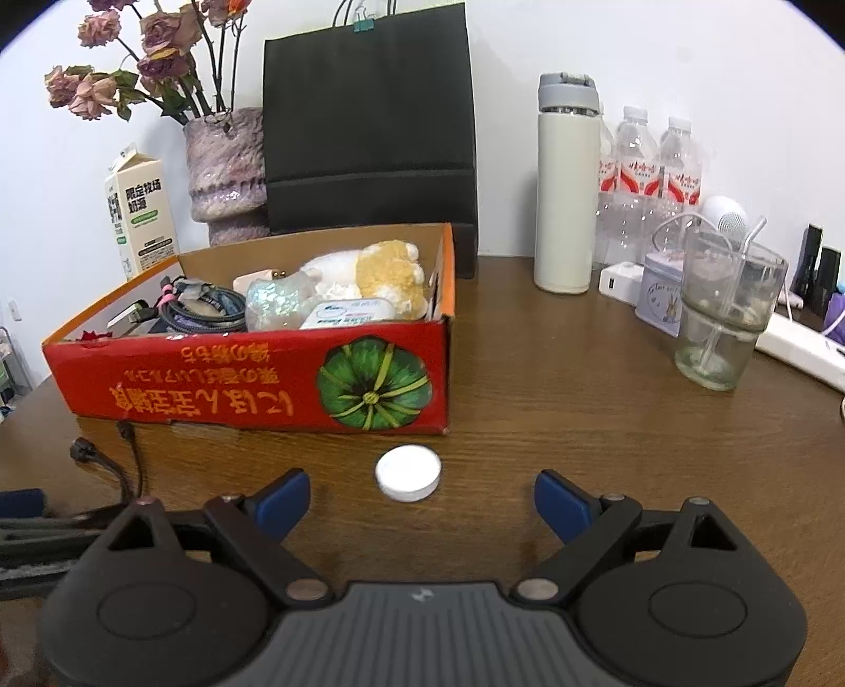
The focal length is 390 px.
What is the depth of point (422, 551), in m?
0.155
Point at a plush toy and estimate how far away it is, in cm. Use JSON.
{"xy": [370, 275], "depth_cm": 30.8}
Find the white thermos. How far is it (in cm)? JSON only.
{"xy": [565, 191], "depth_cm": 32.9}
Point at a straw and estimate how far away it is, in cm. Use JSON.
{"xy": [712, 343], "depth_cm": 22.7}
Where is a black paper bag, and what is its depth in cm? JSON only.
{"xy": [370, 127], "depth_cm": 36.1}
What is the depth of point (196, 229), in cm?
56.6
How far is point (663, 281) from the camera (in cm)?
30.0
